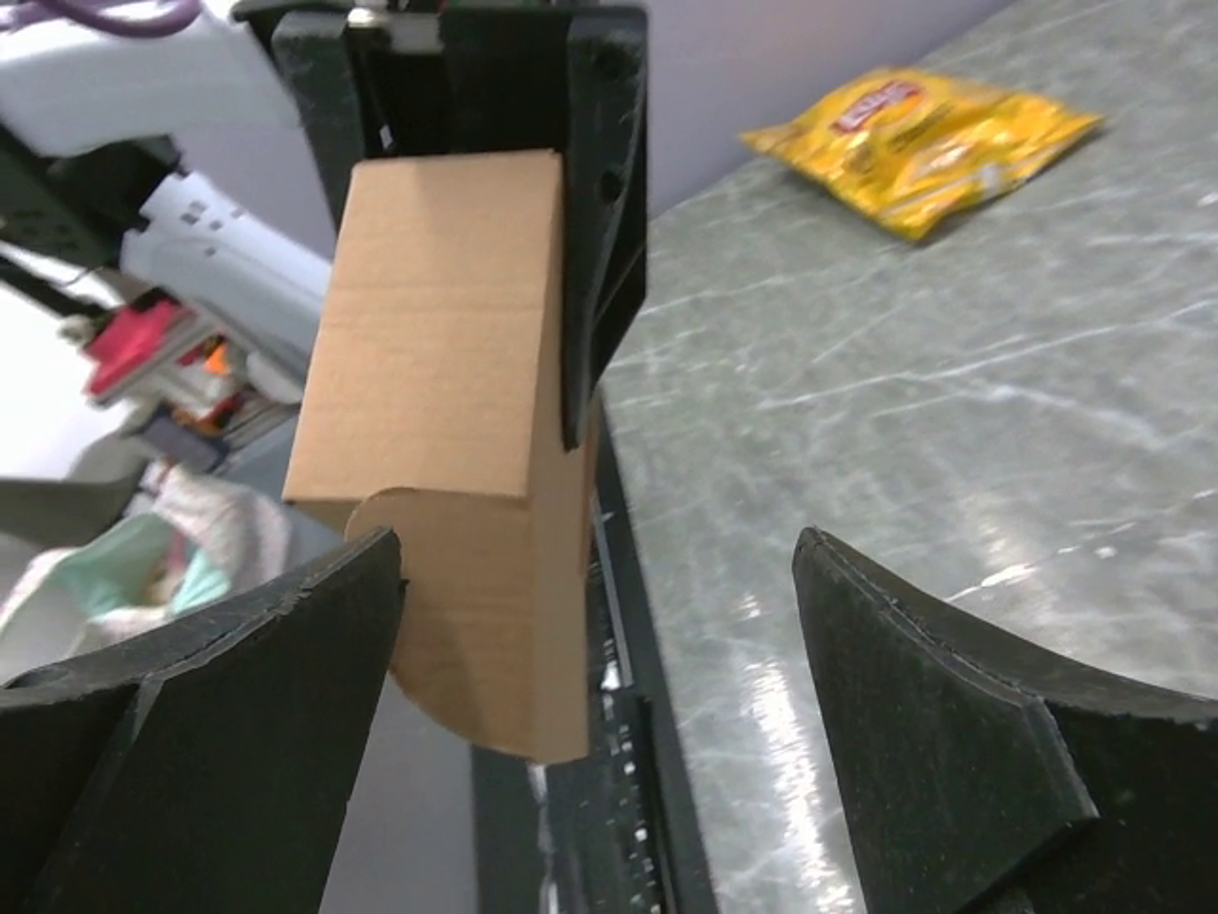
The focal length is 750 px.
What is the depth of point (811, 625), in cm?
13.9
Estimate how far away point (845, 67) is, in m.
0.727
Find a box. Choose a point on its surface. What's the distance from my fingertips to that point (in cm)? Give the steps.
Where the fingertips would meet: at (596, 546), depth ≈ 14.9 cm
Box: at (429, 437), depth ≈ 18.0 cm
Ahead = object depth - fingertip depth = 18.0 - 14.9 = 3.1 cm
Right of the fingertips ≈ -4.1 cm
Down from the fingertips ≈ -2.2 cm
Distance = sqrt(ahead^2 + right^2 + down^2) = sqrt(3.1^2 + (-4.1)^2 + (-2.2)^2) = 5.6 cm
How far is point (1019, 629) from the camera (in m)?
0.388
